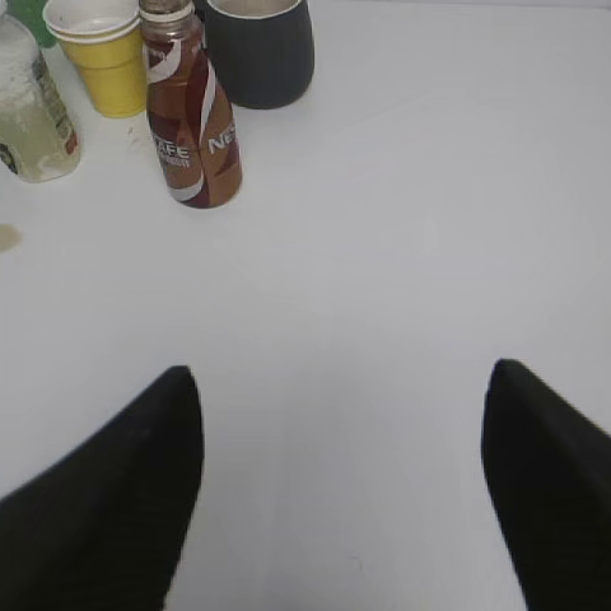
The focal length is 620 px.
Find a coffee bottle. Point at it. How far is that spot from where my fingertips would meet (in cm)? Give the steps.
Where the fingertips would meet: at (346, 413), depth ≈ 12.1 cm
Coffee bottle: at (192, 116), depth ≈ 39.8 cm
Forward = object depth − fingertip depth = 39.8 − 12.1 = 27.7 cm
Right of the fingertips ≈ -10.0 cm
Down from the fingertips ≈ -13.1 cm
Straight-line distance = √(forward² + right² + down²) = √(27.7² + (-10.0)² + (-13.1)²) = 32.2 cm
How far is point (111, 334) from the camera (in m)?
0.395
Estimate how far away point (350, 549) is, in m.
0.321
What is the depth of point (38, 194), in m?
0.467
